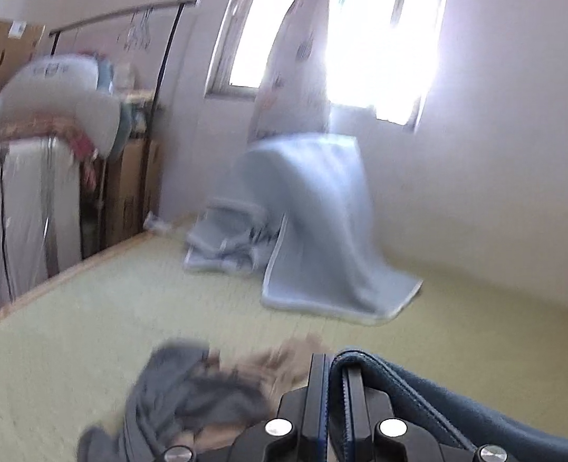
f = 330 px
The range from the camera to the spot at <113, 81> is one hundred twenty-seven centimetres.
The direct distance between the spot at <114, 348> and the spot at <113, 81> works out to one hundred twenty-eight centimetres.
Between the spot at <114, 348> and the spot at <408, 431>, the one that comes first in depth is the spot at <408, 431>.
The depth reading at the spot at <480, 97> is one hundred eleven centimetres.
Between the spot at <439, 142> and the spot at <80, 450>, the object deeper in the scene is the spot at <439, 142>.
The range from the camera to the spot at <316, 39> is one hundred seventeen centimetres.
